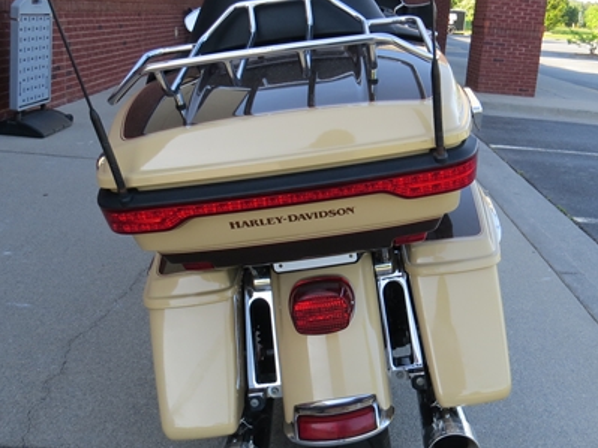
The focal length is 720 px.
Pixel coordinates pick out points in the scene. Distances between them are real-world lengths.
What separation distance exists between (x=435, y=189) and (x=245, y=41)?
1.19m

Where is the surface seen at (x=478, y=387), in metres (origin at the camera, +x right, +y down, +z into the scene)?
(0.57, 0.52, 2.27)

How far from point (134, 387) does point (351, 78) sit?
5.47 feet

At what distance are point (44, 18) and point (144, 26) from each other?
15.7 ft

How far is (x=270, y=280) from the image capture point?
2.31 meters

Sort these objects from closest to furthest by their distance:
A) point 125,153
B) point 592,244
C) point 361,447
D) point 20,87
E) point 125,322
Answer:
point 125,153
point 361,447
point 125,322
point 592,244
point 20,87

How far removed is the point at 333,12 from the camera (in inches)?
110

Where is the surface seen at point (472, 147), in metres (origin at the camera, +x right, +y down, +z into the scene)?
(0.50, -0.22, 2.06)

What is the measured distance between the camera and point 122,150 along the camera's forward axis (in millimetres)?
2100

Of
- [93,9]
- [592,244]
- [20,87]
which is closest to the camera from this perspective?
[592,244]

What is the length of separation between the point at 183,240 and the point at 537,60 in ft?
38.8

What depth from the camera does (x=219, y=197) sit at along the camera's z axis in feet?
6.38

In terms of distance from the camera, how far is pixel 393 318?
7.97 ft

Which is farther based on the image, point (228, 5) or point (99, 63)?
point (99, 63)

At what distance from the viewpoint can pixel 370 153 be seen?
76.5 inches

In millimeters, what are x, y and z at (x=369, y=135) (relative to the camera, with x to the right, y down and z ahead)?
(192, -241, 1952)

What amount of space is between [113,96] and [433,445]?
146 centimetres

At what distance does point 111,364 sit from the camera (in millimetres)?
3294

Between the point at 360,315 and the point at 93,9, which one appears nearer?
the point at 360,315

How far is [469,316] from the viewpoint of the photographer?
2275mm

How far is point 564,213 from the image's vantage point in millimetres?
6106

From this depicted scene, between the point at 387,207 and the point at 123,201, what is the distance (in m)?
0.72
